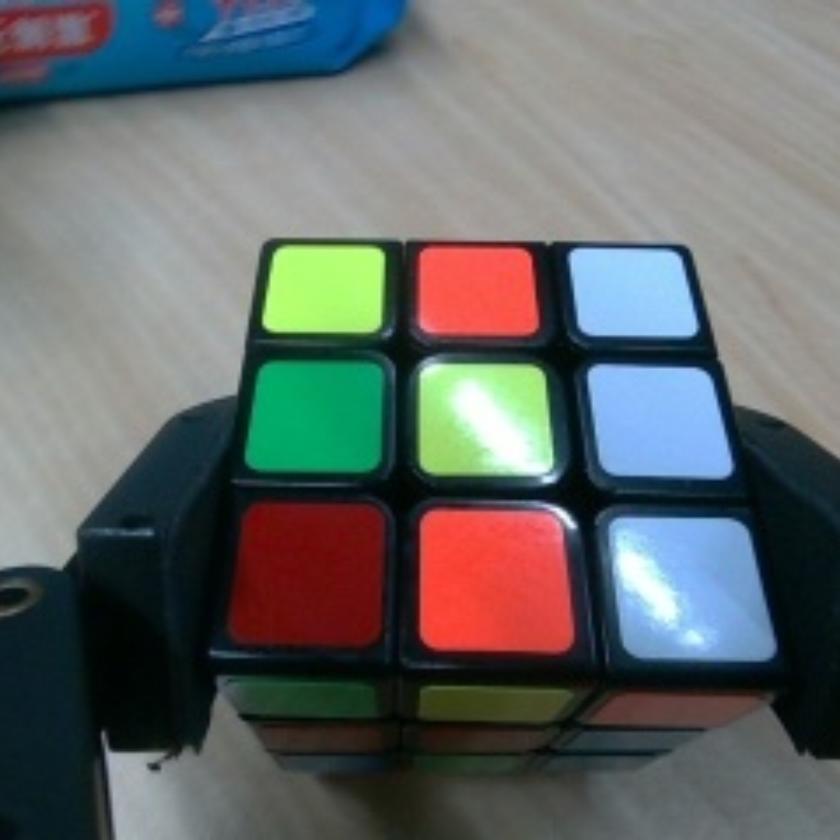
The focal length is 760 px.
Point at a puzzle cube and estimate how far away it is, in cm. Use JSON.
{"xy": [491, 463], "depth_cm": 8.1}
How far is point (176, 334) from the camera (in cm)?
17.2
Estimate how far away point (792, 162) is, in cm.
22.2
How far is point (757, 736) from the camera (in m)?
0.132
